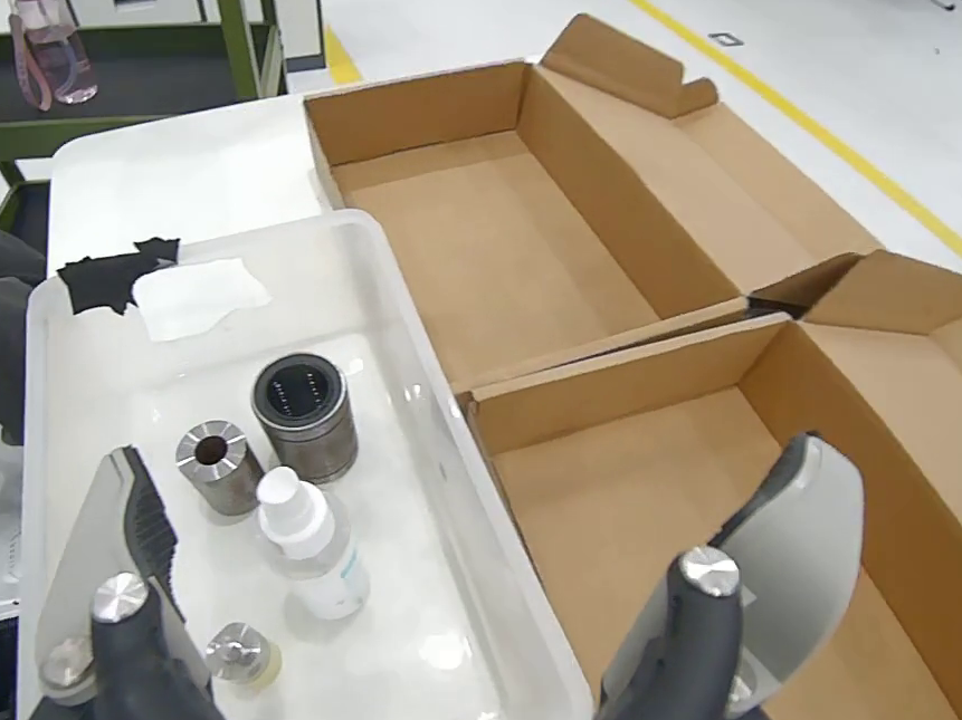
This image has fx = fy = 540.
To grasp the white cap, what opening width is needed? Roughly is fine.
0.03 meters
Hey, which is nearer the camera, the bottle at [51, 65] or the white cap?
The white cap
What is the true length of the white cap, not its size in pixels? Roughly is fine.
0.04 meters
